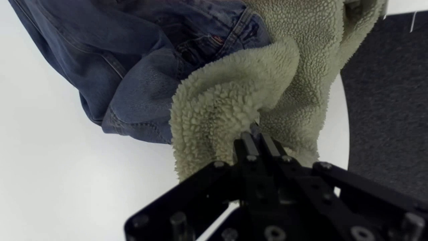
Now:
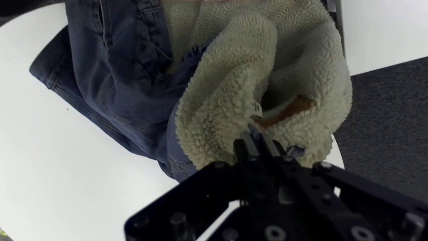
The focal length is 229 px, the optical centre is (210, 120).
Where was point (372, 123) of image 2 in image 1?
[358, 140]
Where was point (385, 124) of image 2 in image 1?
[370, 143]
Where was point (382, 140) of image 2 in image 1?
[364, 160]
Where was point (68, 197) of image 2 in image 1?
out of view
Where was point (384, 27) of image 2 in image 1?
out of view
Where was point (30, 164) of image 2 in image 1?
out of view
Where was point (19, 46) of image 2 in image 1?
out of view
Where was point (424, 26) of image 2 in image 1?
out of view
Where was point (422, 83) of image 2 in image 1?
[413, 106]
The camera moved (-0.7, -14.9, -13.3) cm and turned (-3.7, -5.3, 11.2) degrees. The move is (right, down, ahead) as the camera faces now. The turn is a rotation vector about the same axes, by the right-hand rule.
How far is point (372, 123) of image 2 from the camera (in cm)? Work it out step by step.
Same point in image 1: (358, 140)
Lens distortion: small
Corrected for the turn = (358, 140) rotated by (3.7, 5.3, -11.2) degrees = (390, 93)
Disparity in y = 93 - 123 = -30 px
Pixels from centre = 93 - 120 = -27 px
Depth = (focal length · move down - pixels from centre · move ahead) / disparity = (229 · (-14.9) - (-27) · (-13.3)) / (-30) = (-3412.1 - 359.1) / (-30) = -3771.2 / (-30) = 125.7 cm
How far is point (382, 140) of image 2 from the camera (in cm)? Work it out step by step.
Same point in image 1: (364, 160)
Lens distortion: small
Corrected for the turn = (364, 160) rotated by (3.7, 5.3, -11.2) degrees = (400, 113)
Disparity in y = 113 - 140 = -27 px
Pixels from centre = 113 - 120 = -7 px
Depth = (focal length · move down - pixels from centre · move ahead) / disparity = (229 · (-14.9) - (-7) · (-13.3)) / (-27) = (-3412.1 - 93.1) / (-27) = -3505.2 / (-27) = 129.8 cm
